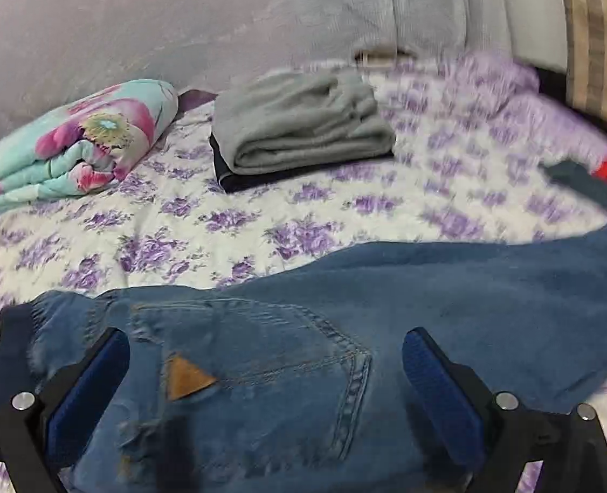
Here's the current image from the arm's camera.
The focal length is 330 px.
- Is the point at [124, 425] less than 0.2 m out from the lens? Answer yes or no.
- yes
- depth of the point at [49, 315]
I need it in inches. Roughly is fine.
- In this image, the depth of the point at [49, 315] is roughly 6 in.
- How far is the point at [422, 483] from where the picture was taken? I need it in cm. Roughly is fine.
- The range from the camera to the point at [422, 483] is 12 cm.
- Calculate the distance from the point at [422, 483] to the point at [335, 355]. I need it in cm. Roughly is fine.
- Between the point at [422, 483] and the point at [335, 355], the distance is 8 cm.
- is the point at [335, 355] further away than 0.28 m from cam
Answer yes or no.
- no
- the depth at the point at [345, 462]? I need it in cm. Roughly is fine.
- The point at [345, 462] is at a depth of 12 cm.
